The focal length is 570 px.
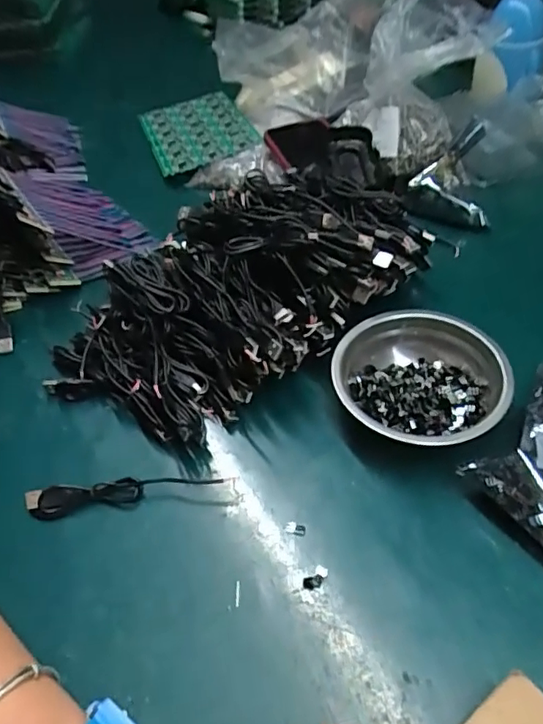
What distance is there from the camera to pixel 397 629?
0.343 metres

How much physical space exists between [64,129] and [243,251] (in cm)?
48.5

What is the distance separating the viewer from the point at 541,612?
0.342 meters

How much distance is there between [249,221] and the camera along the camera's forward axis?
18.97 inches

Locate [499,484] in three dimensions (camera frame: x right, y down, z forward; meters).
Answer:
(0.151, 0.081, 0.375)

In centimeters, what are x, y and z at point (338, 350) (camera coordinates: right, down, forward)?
(5.3, -0.9, 45.0)

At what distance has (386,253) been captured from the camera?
476 mm

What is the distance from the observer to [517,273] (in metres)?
0.606

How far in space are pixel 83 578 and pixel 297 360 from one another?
220mm

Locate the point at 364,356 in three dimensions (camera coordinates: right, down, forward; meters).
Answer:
(0.077, -0.005, 0.468)

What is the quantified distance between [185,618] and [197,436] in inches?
5.02

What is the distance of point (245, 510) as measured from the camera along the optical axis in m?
0.402

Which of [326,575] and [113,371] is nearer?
[326,575]

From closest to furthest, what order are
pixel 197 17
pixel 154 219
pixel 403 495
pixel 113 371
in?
pixel 403 495
pixel 113 371
pixel 154 219
pixel 197 17

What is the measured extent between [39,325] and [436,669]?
0.451 m

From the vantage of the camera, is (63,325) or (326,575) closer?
(326,575)

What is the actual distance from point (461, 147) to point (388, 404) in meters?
0.347

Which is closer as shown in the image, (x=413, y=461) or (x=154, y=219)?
(x=413, y=461)

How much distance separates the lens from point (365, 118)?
67.4cm

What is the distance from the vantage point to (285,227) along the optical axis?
18.38 inches

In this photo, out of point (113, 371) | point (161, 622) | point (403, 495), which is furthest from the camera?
point (113, 371)

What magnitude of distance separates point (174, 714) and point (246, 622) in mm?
62

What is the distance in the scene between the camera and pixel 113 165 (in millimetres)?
786
